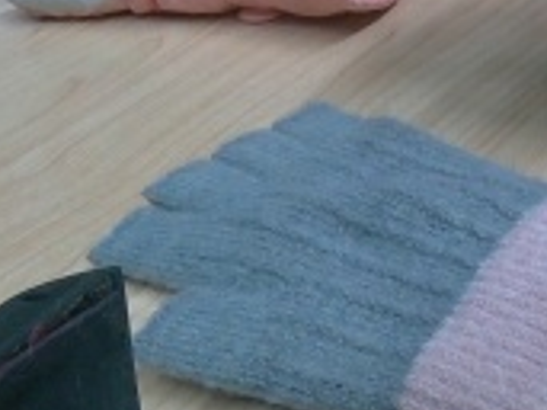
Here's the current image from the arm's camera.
the depth at point (407,241) in inches?
6.8 inches
Identify whichever of point (353,353) and point (94,363) lies farther from the camera.
Point (353,353)
Point (372,245) is how far from the camera in inches?
6.9 inches
What's the front-to-back distance from point (452,331) to point (17,222), relative to the camera in inches?
3.5 inches
Camera-to-point (62,81) range in inches?
12.3 inches
